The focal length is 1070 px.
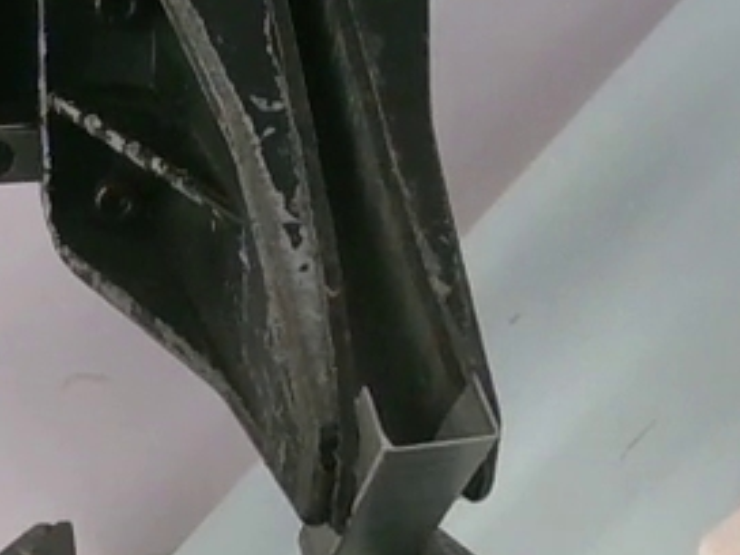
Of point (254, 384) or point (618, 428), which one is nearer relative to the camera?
point (254, 384)

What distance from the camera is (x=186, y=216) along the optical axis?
16.2 cm

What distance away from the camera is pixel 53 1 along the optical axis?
160mm

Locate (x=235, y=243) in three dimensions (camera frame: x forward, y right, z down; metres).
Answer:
(0.146, -0.019, -0.005)

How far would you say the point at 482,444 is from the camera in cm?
11.6

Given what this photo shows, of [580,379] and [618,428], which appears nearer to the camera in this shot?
[618,428]

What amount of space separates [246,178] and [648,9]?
2.361 ft

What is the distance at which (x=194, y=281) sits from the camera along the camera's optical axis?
0.527ft

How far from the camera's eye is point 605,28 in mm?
786

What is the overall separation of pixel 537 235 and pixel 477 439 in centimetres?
60.0

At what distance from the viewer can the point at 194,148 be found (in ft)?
0.509

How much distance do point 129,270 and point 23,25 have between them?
49mm

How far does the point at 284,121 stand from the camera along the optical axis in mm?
123

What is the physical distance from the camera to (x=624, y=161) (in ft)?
2.283

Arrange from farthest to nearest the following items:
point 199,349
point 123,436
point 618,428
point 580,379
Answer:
point 123,436, point 580,379, point 618,428, point 199,349

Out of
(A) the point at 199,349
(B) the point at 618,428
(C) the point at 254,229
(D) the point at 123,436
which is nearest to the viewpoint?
(C) the point at 254,229

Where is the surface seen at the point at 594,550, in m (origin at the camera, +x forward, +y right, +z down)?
(0.512, 0.107, 0.131)

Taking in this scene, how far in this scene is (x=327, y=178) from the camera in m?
0.127

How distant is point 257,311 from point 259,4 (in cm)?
3.7

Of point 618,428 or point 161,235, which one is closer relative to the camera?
point 161,235

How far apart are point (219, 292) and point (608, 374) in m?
0.459

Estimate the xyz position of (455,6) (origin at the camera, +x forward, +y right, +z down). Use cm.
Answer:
(74.1, 5.4, -17.6)

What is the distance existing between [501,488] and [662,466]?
93 mm
